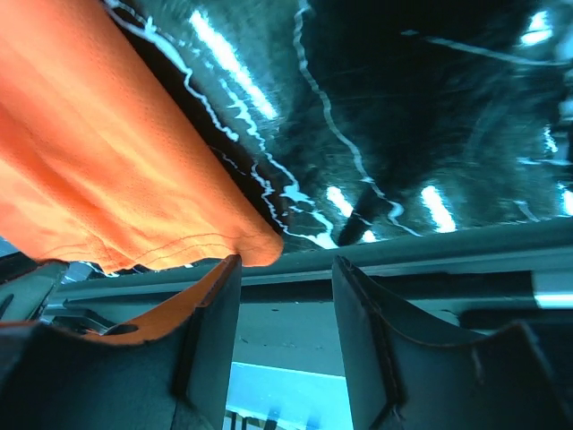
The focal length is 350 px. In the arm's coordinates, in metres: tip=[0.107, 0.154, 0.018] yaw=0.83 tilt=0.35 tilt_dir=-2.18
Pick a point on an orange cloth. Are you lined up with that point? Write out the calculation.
Orange cloth: pixel (112, 183)
Going straight down, the gripper lands at: (295, 242)
Offset right in the picture ≈ -0.079 m
Offset up in the picture ≈ 0.023 m
Picture right, in the arm's axes = (cos(yaw), sin(yaw)) = (cos(0.83), sin(0.83)) = (0.675, 0.738)
Picture up, in the arm's axes = (-sin(yaw), cos(yaw)) = (-0.738, 0.675)
Move = offset right × picture right + offset up × picture up = -0.079 × (0.675, 0.738) + 0.023 × (-0.738, 0.675) = (-0.070, -0.043) m
Target = tip + move = (0.107, 0.154) + (-0.070, -0.043) = (0.037, 0.111) m
Distance to move = √((-0.070)² + (-0.043)²) = 0.082 m
Lined up (within 0.02 m)? 0.082 ≥ 0.02, so no
